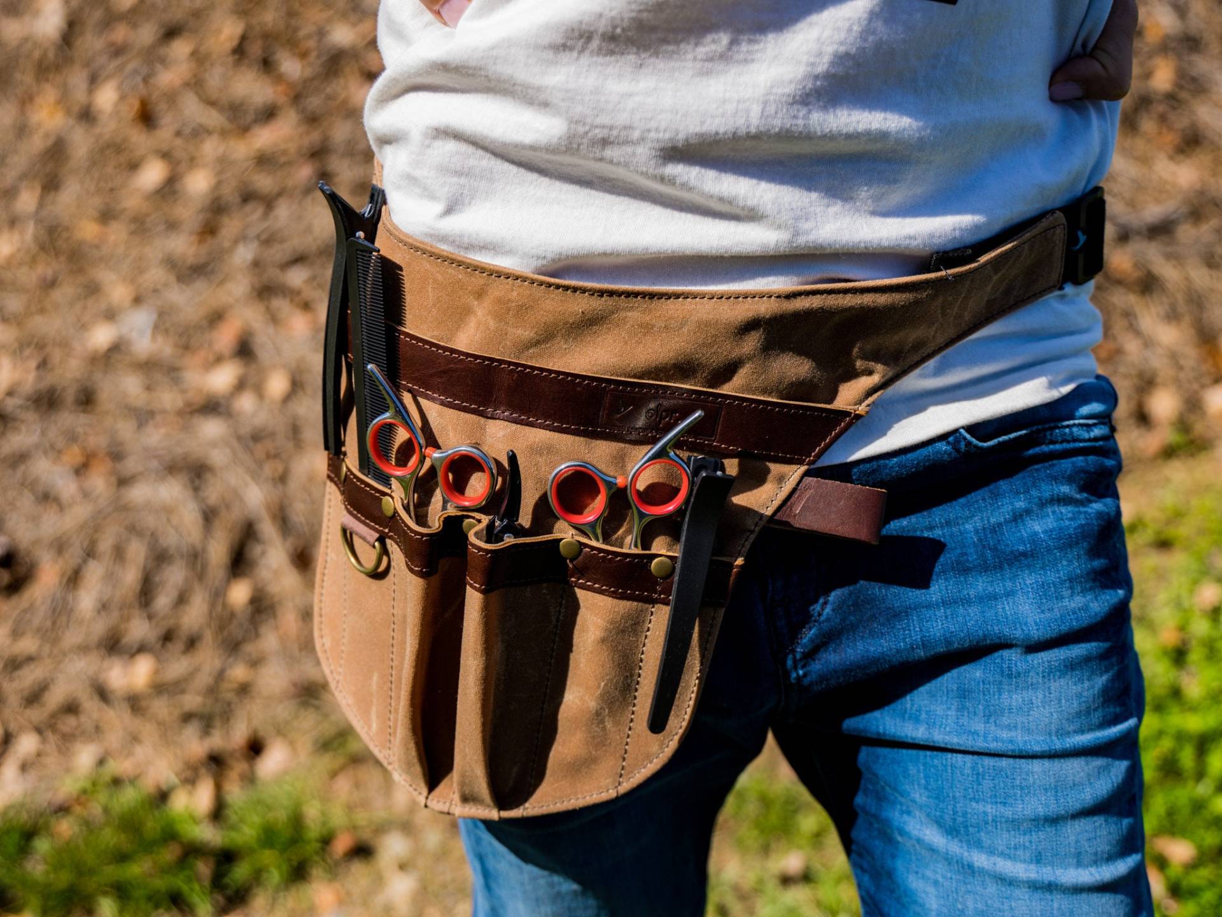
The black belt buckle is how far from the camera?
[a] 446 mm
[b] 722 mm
[b] 722 mm

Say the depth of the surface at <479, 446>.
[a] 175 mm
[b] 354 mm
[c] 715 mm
[c] 715 mm

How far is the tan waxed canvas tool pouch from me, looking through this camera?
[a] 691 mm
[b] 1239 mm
[a] 691 mm

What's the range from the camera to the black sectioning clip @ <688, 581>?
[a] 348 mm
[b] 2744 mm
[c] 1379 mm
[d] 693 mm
[d] 693 mm

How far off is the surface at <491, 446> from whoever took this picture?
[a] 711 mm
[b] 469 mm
[a] 711 mm

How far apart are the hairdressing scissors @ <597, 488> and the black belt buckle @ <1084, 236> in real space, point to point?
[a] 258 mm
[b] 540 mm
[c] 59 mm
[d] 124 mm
[a] 258 mm

